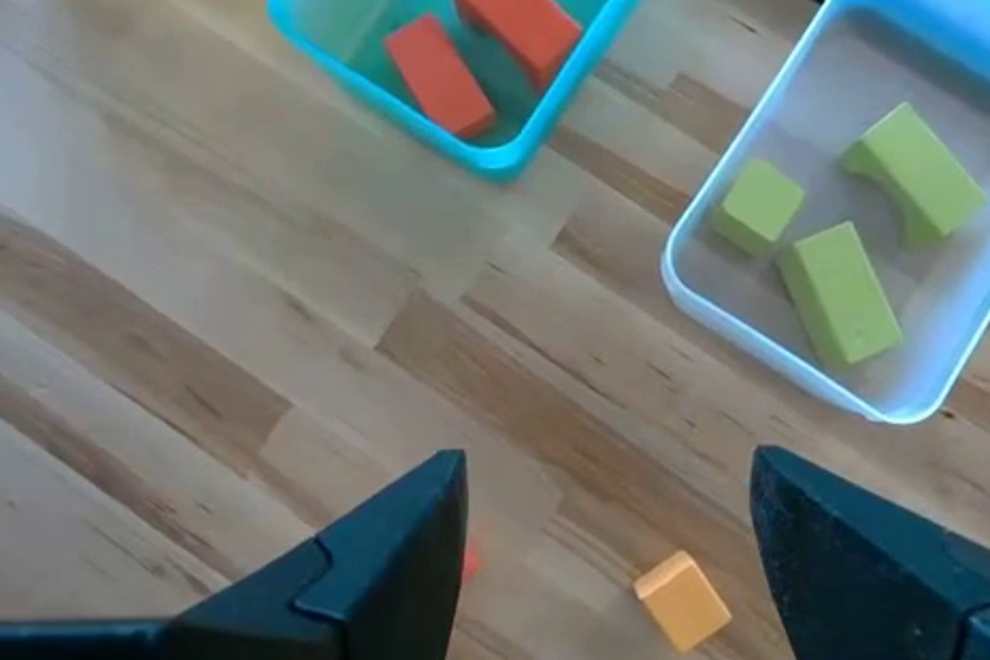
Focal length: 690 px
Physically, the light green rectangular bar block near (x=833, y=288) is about 6.0 centimeters in length.
